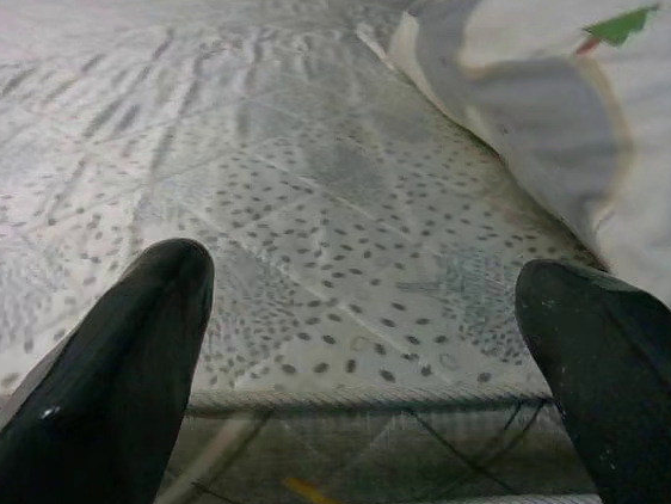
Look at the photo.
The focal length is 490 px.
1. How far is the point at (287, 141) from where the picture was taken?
About 48.4 centimeters
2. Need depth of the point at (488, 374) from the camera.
About 27.1 centimeters
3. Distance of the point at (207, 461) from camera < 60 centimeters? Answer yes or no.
Yes
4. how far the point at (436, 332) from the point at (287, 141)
About 27.2 centimeters
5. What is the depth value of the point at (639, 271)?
About 24.9 centimeters
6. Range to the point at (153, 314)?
About 7.2 centimeters
